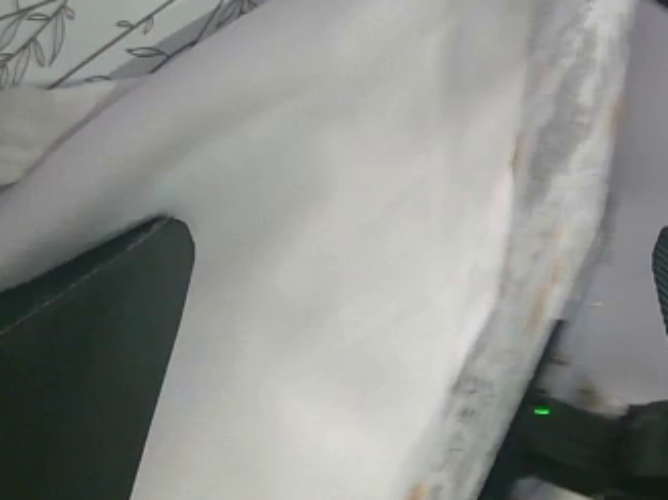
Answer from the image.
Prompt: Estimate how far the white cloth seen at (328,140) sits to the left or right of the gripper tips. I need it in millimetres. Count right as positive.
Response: -20

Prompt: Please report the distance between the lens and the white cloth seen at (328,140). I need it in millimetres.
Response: 187

